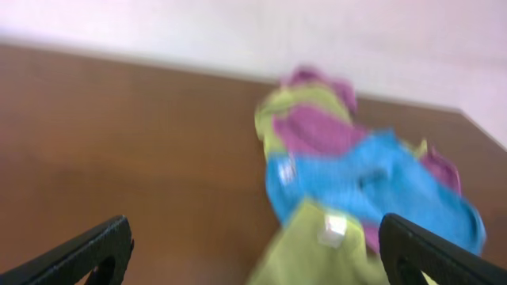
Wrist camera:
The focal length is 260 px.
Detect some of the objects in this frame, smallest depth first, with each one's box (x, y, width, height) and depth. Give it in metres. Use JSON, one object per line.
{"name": "green cloth", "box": [247, 201, 141, 84], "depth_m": 0.272}
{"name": "purple cloth", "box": [361, 222, 18, 31], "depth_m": 0.310}
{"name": "blue cloth", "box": [266, 131, 220, 123], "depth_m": 0.342}
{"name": "purple cloth", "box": [273, 105, 95, 50], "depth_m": 0.405}
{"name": "purple cloth", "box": [421, 147, 41, 48], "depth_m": 0.416}
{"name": "green cloth", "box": [403, 139, 25, 20], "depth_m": 0.437}
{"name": "green cloth", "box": [255, 83, 97, 74], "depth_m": 0.486}
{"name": "purple cloth", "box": [280, 66, 77, 47], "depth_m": 0.547}

